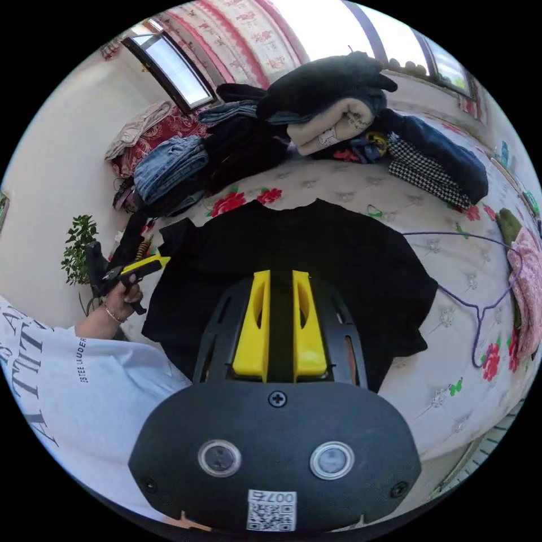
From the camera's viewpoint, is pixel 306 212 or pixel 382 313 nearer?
pixel 382 313

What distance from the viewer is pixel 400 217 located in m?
0.281

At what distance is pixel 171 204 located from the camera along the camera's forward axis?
23.00 inches

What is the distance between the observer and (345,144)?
1.217ft

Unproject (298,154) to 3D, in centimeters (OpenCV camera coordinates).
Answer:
(11.0, -50.5, 53.7)

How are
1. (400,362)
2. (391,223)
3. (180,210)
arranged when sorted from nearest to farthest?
(400,362)
(391,223)
(180,210)

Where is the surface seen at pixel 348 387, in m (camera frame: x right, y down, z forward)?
(0.027, 0.040, 0.045)

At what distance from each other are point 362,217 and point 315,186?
199mm

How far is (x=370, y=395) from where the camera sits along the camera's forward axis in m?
0.041

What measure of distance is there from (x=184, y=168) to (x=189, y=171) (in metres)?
0.022

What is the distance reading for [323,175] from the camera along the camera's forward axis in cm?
42.6

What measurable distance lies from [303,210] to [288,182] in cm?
17.3

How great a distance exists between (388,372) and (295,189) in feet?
1.636

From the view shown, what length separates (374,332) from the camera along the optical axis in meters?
0.196

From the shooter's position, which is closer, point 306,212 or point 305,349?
point 305,349

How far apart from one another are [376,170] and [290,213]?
0.331 metres

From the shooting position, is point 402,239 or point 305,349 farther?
point 402,239

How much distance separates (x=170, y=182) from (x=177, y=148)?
0.570ft

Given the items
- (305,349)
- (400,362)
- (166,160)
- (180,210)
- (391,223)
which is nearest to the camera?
(305,349)

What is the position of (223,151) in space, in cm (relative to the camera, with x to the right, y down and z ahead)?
(-18.3, -47.0, 47.2)

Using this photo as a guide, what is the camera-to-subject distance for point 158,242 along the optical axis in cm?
62.3

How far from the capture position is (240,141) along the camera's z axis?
17.35 inches

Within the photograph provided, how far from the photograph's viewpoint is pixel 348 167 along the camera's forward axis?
408 mm
